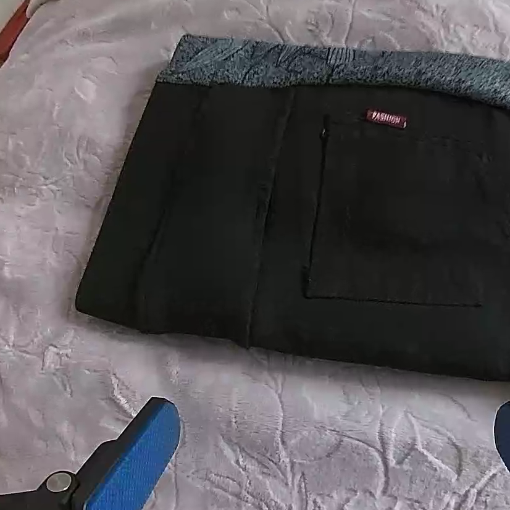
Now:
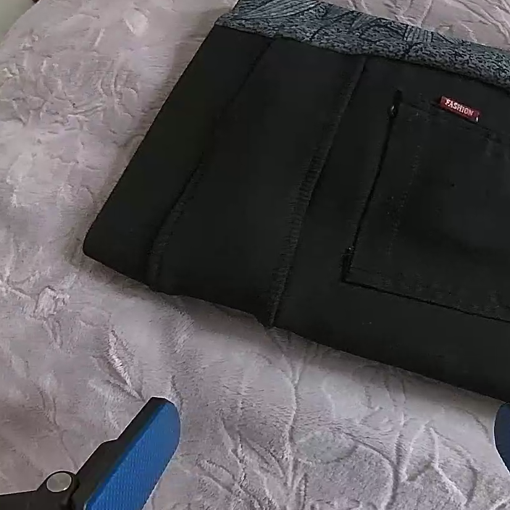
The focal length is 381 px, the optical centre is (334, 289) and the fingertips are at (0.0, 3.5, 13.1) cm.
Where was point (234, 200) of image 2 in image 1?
[196, 242]
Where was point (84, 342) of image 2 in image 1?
[92, 388]
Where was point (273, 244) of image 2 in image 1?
[237, 275]
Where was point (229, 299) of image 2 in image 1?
[210, 330]
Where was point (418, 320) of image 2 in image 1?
[377, 319]
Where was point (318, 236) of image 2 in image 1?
[277, 260]
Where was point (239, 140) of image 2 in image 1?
[192, 187]
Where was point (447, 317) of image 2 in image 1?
[407, 311]
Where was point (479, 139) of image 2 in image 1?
[409, 142]
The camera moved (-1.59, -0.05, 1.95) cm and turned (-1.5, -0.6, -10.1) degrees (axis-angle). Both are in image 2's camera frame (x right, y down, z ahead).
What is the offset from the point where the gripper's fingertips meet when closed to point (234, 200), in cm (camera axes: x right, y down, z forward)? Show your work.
Match in image 1: (196, 242)
Lens distortion: too large to triangulate
Estimated depth ≈ 16.0 cm
Right of the camera ≈ -4.4 cm
Down from the camera ≈ -3.9 cm
From the fingertips = (right, down, depth) − fingertips = (-4.4, -3.9, 16.0) − (0.0, 3.5, 13.1) = (-4.4, -7.4, 2.9) cm
Between the fingers? no
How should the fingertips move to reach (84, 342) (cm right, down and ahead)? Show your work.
Match in image 1: (92, 388)
Lens distortion: too large to triangulate
Estimated depth ≈ 15.3 cm
Right of the camera ≈ -12.0 cm
Down from the camera ≈ 2.6 cm
From the fingertips = (right, down, depth) − fingertips = (-12.0, 2.6, 15.3) − (0.0, 3.5, 13.1) = (-12.0, -0.9, 2.2) cm
Between the fingers? no
